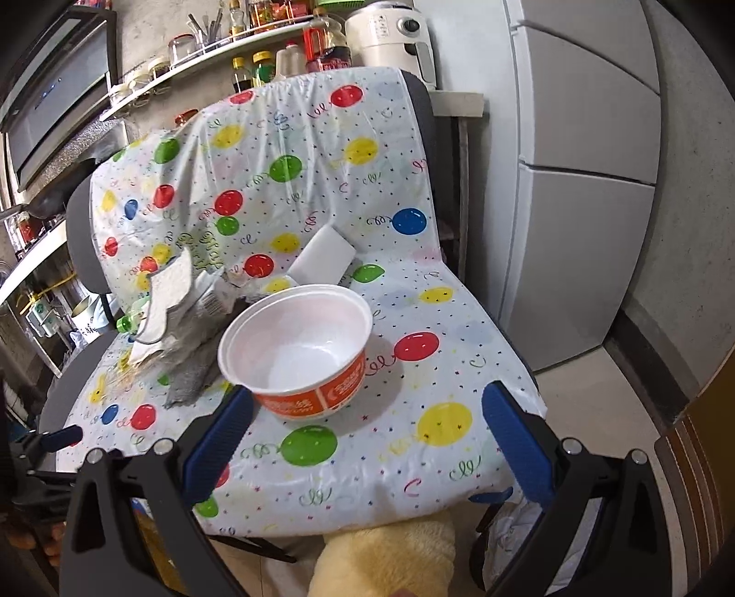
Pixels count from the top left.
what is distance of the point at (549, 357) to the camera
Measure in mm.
It's roughly 707 mm from the lens.
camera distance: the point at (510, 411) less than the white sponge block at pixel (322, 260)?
Yes.
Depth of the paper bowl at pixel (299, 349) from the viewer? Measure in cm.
I'd say 33.1 cm.
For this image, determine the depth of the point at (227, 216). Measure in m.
Depth: 0.400 m.
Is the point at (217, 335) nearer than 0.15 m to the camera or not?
No.
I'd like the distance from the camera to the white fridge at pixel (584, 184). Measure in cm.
Estimated at 38.4 cm.
